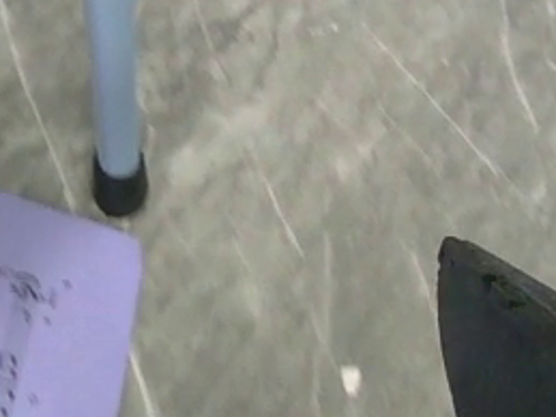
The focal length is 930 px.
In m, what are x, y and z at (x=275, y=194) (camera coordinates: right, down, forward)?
(-0.002, -0.006, 0.355)

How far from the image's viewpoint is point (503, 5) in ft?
1.422

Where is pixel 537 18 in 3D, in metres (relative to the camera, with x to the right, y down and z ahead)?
(0.121, -0.090, 0.442)

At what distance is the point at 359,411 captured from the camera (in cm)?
35.6

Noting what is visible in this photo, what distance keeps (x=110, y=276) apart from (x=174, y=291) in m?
0.026

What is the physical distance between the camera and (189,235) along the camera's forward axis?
1.100ft

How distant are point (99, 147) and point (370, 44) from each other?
148 millimetres

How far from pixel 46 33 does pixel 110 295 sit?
0.096 metres

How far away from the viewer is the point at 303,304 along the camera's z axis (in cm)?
35.3

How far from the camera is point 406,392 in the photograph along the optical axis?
0.368 metres

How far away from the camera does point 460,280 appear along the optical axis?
139 mm

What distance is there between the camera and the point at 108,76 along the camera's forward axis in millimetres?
257

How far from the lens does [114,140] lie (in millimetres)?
282

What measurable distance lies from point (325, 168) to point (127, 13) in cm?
14.6

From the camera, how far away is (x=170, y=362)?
12.73 inches

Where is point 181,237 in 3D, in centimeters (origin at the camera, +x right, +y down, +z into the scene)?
(-3.5, 1.0, 33.4)
